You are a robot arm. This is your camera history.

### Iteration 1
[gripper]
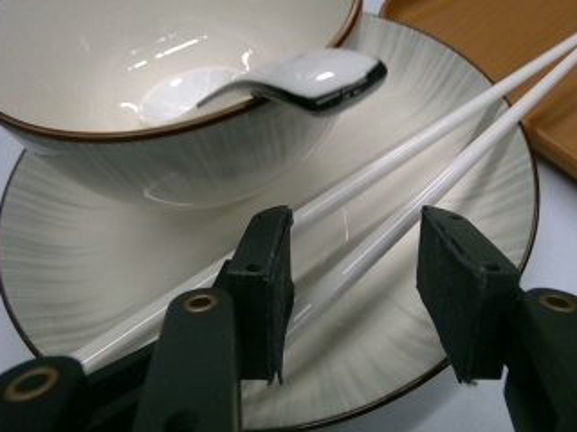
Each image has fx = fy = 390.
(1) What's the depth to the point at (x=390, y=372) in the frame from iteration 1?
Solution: Looks like 9.9 cm.

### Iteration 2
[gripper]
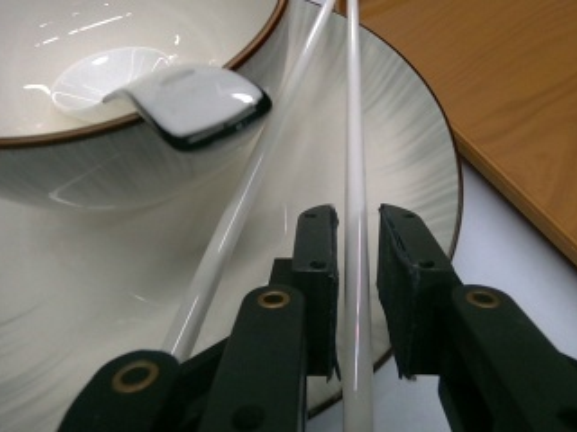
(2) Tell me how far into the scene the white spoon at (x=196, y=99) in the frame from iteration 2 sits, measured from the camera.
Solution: It's roughly 6.2 cm from the lens.

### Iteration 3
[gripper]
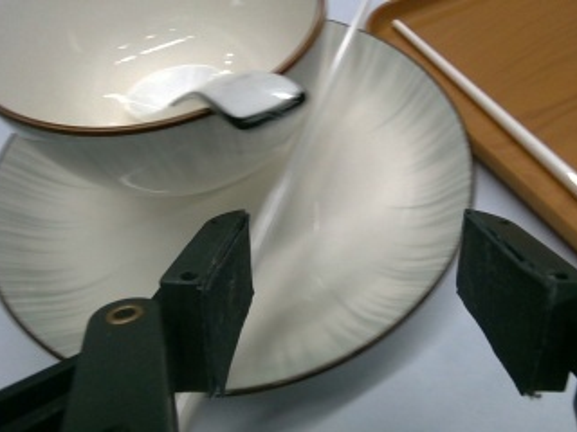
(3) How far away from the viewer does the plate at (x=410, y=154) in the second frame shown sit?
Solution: About 14.3 cm from the camera.

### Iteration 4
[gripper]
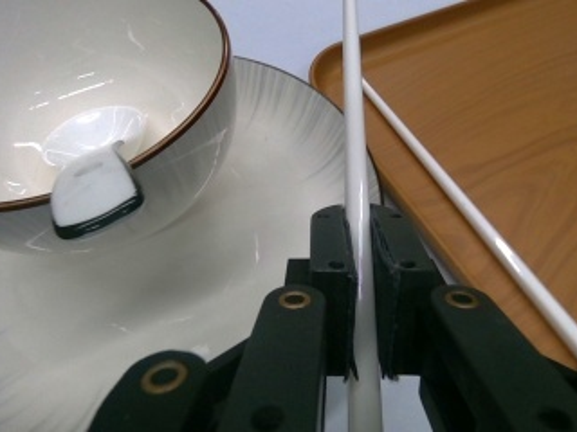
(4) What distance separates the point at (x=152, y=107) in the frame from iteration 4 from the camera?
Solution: Around 17.9 cm.
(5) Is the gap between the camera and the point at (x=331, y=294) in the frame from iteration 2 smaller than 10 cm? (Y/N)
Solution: Y.
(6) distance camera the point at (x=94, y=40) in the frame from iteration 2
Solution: I'd say 14.7 cm.
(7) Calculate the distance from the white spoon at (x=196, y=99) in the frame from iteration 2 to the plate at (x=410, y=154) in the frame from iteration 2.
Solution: Approximately 10.1 cm.
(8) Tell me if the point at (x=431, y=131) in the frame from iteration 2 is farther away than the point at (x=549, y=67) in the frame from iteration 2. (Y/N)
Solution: N.
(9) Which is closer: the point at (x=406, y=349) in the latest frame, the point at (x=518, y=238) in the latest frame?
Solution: I'd say the point at (x=406, y=349) in the latest frame.
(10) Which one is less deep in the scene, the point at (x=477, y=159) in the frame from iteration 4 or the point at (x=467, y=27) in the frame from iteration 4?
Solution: Pretty sure it's the point at (x=477, y=159) in the frame from iteration 4.
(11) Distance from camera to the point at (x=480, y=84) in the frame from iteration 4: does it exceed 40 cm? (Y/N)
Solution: N.
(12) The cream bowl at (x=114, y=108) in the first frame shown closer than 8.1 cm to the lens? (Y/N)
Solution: N.
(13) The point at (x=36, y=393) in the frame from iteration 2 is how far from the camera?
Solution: The camera is 11.2 cm from the point at (x=36, y=393) in the frame from iteration 2.
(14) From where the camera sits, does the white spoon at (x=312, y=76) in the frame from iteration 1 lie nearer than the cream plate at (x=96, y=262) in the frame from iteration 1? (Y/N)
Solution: Y.
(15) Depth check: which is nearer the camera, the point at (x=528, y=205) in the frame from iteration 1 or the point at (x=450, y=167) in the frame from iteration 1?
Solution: The point at (x=528, y=205) in the frame from iteration 1 is closest.
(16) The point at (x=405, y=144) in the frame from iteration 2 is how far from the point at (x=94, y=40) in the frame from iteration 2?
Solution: Straight line: 12.0 cm.
